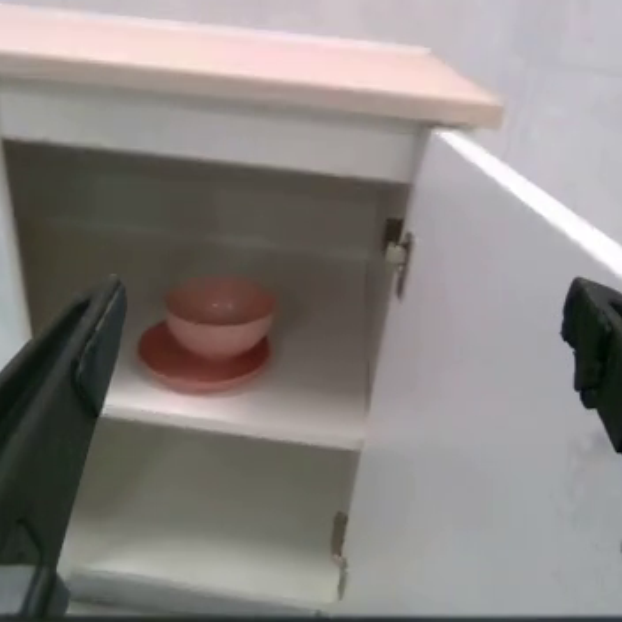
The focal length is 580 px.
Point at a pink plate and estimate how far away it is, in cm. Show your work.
Location: (191, 373)
Opposite edges: (139, 351), (261, 371)
Size in the image = sqrt((261 - 139)^2 + (371 - 351)^2) = 124 px
Real size ≈ 14.8 cm
Distance from the camera = focal length * real size / size in the image = 580 * 14.8 / 124 = 69.2 cm
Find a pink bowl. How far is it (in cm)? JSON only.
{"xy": [218, 299], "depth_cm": 77.0}
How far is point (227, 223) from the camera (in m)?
0.976
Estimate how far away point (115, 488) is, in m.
0.867
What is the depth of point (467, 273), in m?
0.347
